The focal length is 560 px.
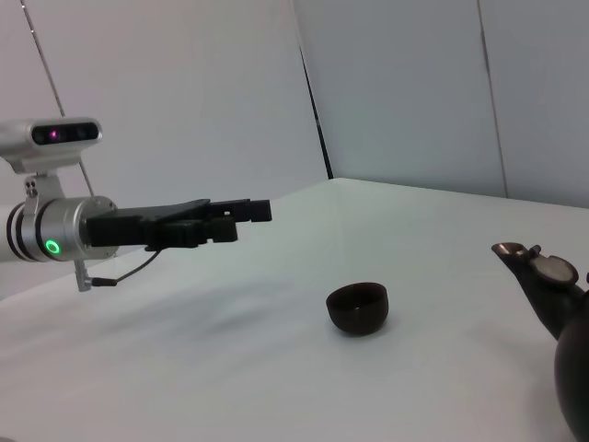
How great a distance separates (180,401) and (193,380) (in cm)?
2.8

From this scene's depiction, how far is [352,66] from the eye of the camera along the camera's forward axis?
0.869 meters

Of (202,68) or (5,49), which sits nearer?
(5,49)

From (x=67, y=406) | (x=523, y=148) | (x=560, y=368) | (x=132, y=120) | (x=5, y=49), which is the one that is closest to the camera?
(x=560, y=368)

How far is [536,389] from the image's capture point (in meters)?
0.342

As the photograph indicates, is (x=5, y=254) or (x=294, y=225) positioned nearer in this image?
(x=5, y=254)

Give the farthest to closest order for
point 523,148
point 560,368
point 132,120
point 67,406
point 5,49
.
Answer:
point 132,120 > point 5,49 > point 523,148 > point 67,406 > point 560,368

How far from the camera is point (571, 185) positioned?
2.042ft

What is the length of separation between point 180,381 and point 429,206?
416mm

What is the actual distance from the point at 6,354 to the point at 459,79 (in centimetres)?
60.9

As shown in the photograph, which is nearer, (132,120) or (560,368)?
(560,368)

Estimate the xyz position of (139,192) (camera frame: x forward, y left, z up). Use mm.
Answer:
(858, 248, 45)

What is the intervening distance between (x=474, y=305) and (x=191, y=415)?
23.8 cm

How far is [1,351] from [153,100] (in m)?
0.414

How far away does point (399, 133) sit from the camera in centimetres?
83.4

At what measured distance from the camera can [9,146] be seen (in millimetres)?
450

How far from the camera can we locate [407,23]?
0.740 m

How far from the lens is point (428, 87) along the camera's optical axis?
751 millimetres

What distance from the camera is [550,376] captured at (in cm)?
35.1

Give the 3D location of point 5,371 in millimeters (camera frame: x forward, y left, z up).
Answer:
(550, 289, -146)

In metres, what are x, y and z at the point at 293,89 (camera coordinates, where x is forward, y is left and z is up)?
(0.960, 0.013, 0.228)

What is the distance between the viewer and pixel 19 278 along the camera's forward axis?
796 mm

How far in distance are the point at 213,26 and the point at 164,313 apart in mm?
488
